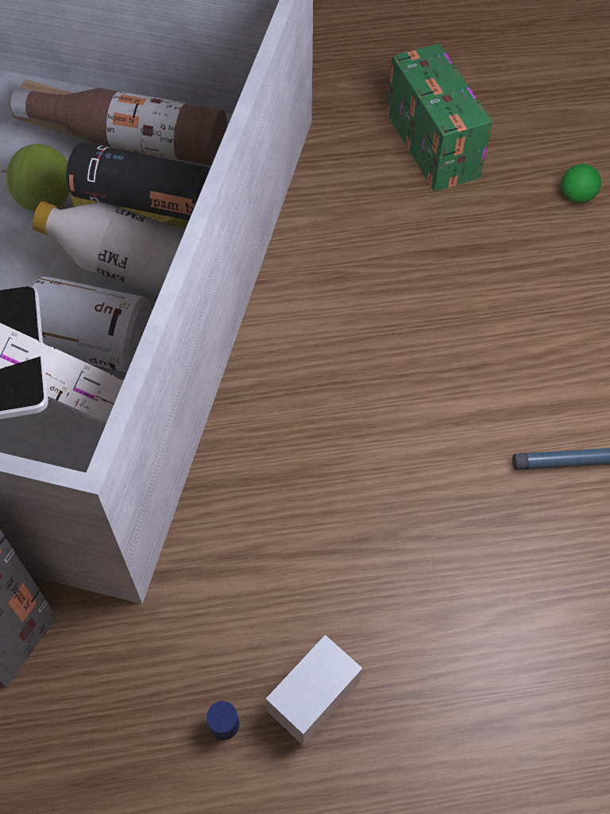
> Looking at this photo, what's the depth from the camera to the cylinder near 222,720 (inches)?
31.0 inches
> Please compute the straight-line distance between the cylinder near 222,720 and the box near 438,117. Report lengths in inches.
25.2 inches
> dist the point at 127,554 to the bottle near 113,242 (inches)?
12.9 inches
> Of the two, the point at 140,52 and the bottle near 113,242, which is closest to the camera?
the bottle near 113,242
